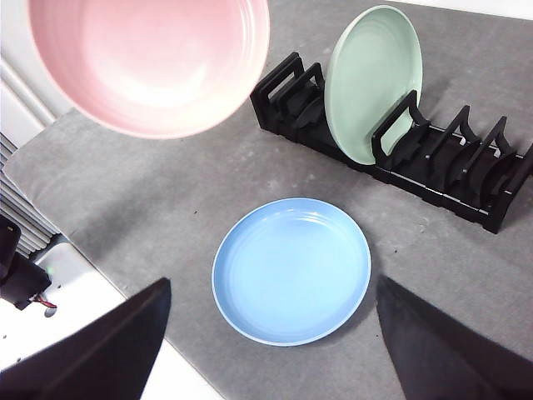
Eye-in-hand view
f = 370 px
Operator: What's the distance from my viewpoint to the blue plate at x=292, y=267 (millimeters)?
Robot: 477 mm
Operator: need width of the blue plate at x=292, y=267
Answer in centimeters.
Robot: 19.6 cm
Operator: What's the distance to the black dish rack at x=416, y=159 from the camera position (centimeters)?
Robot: 52.2 cm
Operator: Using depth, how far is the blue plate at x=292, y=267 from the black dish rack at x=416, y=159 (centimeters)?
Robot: 23.0 cm
